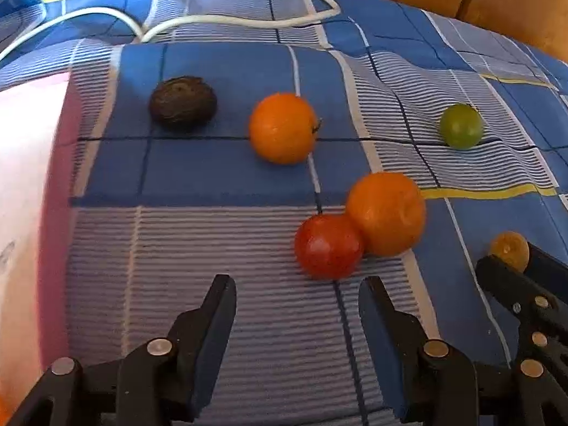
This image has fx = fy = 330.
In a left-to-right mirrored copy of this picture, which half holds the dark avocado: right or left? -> Right
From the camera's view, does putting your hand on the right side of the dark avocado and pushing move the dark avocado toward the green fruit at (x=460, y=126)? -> No
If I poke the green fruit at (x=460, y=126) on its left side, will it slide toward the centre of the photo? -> No
